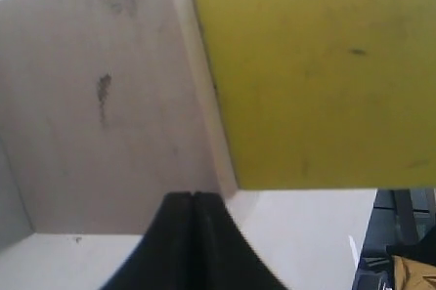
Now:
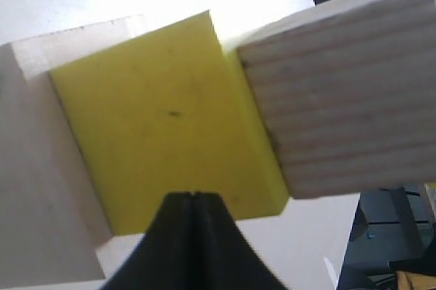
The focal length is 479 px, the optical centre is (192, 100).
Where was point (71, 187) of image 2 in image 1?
[206, 130]
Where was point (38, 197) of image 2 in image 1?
[160, 137]
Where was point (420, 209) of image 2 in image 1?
[421, 198]
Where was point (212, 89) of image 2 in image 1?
[418, 25]
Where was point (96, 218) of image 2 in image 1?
[225, 168]
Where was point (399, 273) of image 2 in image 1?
[395, 258]
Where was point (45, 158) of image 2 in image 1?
[179, 92]
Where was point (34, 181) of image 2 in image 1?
[159, 118]
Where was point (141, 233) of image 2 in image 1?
[261, 192]
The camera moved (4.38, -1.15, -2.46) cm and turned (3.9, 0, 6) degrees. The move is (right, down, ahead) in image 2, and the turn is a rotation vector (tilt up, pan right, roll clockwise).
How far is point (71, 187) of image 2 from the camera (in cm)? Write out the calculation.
In image 1: (206, 130)
Lens distortion: small
With the camera's turn undone = (206, 130) rotated by (-3.9, 0, -6) degrees = (211, 161)
Shift in x = 211 − 71 = 140 px
Pixels from centre = 211 − 192 = 19 px
Depth = (focal length × move right − pixels from centre × move ahead) ÷ shift = (479 × 4.38 − 19 × (-2.46)) ÷ 140 = (2098.02 − (-46.74)) ÷ 140 = 2144.76 ÷ 140 = 15.3 cm
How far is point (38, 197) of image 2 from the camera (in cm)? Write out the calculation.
In image 1: (160, 137)
Lens distortion: small
With the camera's turn undone = (160, 137) rotated by (-3.9, 0, -6) degrees = (166, 173)
Shift in x = 166 − 38 = 128 px
Pixels from centre = 166 − 192 = -26 px
Depth = (focal length × move right − pixels from centre × move ahead) ÷ shift = (479 × 4.38 − (-26) × (-2.46)) ÷ 128 = (2098.02 − 63.96) ÷ 128 = 2034.06 ÷ 128 = 15.9 cm
